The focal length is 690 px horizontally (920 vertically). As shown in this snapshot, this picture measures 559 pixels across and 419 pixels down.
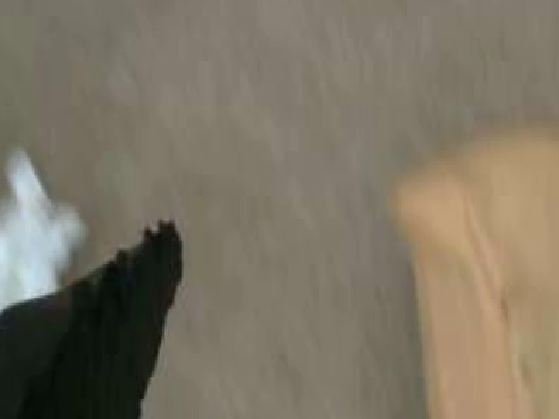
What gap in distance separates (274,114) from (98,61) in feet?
0.360

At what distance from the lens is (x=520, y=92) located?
0.388 meters

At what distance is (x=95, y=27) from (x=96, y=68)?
2.1 centimetres

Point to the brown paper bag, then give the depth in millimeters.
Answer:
(520,322), 286 millimeters

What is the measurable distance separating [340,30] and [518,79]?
108mm

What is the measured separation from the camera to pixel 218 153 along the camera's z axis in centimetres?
41.1

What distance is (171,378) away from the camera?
383mm

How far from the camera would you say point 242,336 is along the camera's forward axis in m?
0.382

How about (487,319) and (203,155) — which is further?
(203,155)

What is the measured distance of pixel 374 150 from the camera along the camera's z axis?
395 millimetres

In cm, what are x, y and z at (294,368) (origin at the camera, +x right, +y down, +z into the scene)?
(0.9, 6.5, 37.3)

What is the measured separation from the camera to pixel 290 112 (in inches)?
16.14

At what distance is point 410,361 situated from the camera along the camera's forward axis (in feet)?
1.190

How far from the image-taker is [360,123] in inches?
15.77

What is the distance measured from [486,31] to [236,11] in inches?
5.94

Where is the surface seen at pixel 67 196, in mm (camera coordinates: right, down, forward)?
(-117, -5, 419)
